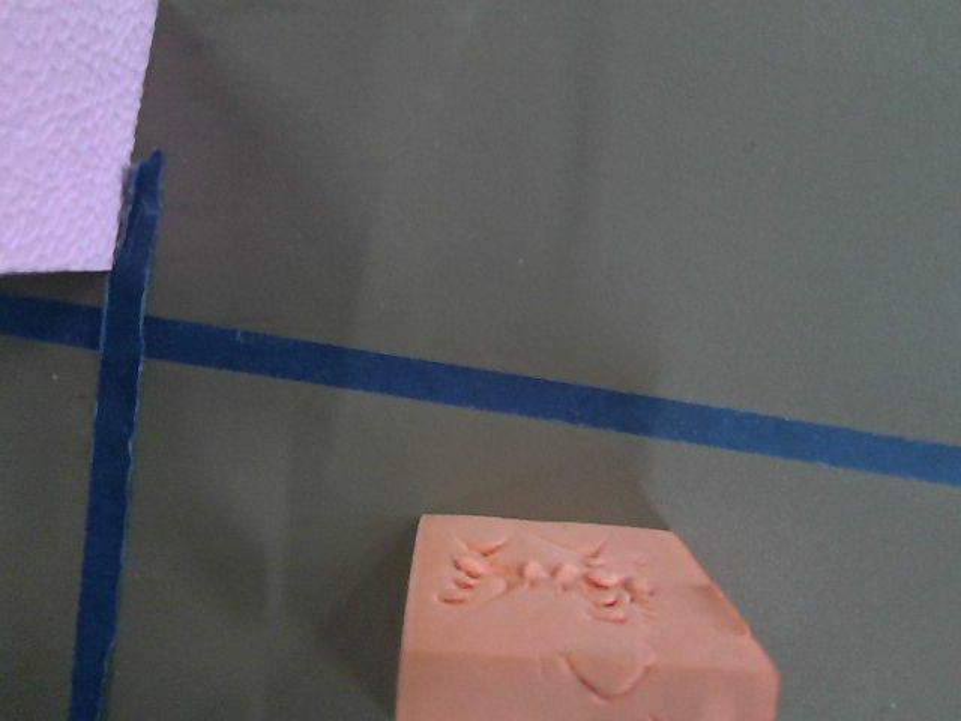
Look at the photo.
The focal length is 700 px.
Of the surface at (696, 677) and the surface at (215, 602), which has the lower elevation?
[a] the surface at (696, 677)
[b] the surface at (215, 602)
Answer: [b]
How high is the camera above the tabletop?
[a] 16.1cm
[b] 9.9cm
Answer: [a]
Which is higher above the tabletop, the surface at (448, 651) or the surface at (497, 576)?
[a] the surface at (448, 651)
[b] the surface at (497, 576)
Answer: [a]
